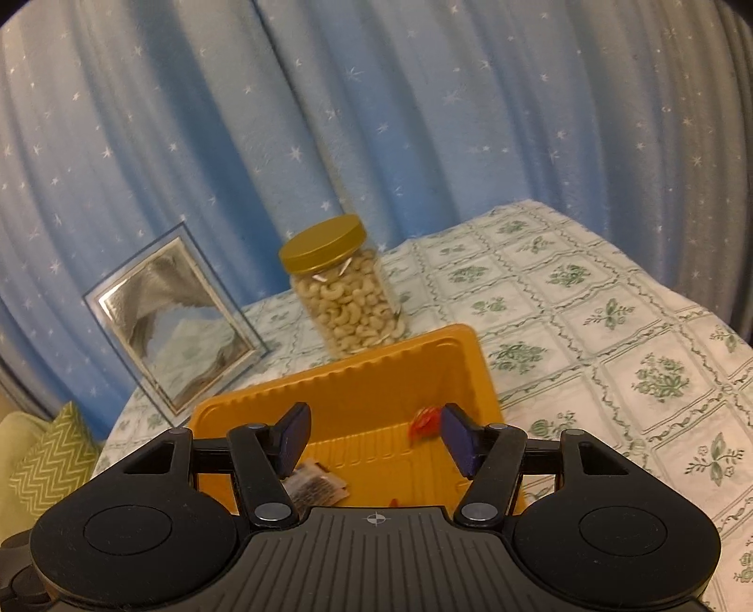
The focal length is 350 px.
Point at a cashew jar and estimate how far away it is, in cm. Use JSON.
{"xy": [333, 266], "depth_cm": 33.7}
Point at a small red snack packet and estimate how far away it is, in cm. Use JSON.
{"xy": [424, 426], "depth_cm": 26.2}
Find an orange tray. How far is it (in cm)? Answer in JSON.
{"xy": [364, 400], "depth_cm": 28.1}
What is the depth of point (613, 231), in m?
0.686
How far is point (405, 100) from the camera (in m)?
0.529
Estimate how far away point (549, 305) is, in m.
0.329
